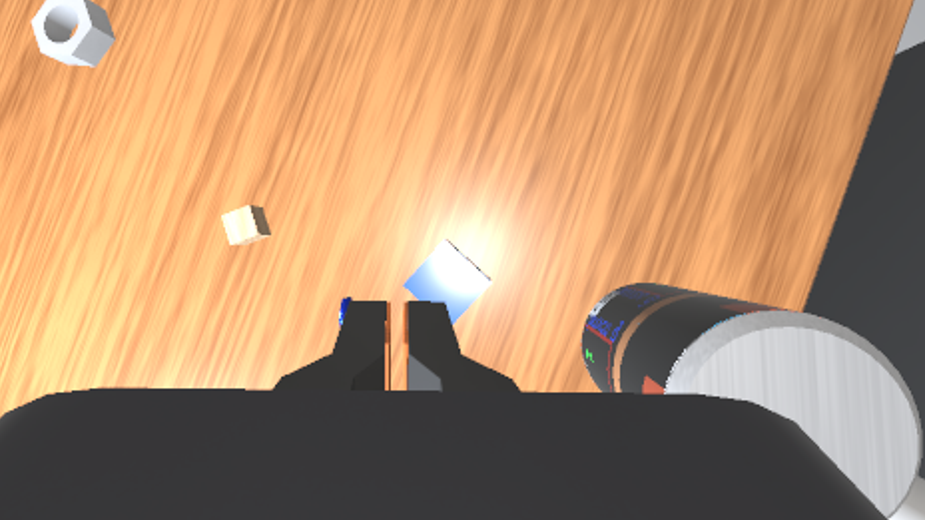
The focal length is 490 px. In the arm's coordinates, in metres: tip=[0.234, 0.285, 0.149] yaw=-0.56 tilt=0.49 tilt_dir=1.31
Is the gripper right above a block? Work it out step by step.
Block: pixel (449, 279)
Spot straight below the gripper: (432, 294)
Gap right in the image: about 0.008 m
Gap up in the image: about 0.008 m
Image right, in the arm's axes = (cos(yaw), sin(yaw)) = (cos(-0.56), sin(-0.56)) = (0.847, -0.531)
Image up, in the arm's axes = (-sin(yaw), cos(yaw)) = (0.531, 0.847)
Move = gap right * image right + gap up * image up = 0.008 * (0.847, -0.531) + 0.008 * (0.531, 0.847) = (0.011, 0.003) m
Target = tip + move = (0.234, 0.285) + (0.011, 0.003) = (0.245, 0.288) m
Length of the move = sqrt(0.011^2 + 0.003^2) = 0.011 m
Lined up (within 0.02 m)? 0.011 < 0.02, so yes
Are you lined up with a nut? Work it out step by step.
Nut: pixel (62, 24)
Spot straight below the gripper: (432, 294)
Gap right in the image: about -0.244 m
Gap up in the image: about 0.167 m
Image right, in the arm's axes = (cos(yaw), sin(yaw)) = (cos(-0.56), sin(-0.56)) = (0.847, -0.531)
Image up, in the arm's axes = (-sin(yaw), cos(yaw)) = (0.531, 0.847)
Move = gap right * image right + gap up * image up = -0.244 * (0.847, -0.531) + 0.167 * (0.531, 0.847) = (-0.118, 0.271) m
Target = tip + move = (0.234, 0.285) + (-0.118, 0.271) = (0.116, 0.556) m
Length of the move = sqrt((-0.118)^2 + 0.271^2) = 0.296 m
Lined up (within 0.02 m)? 0.296 >= 0.02, so no
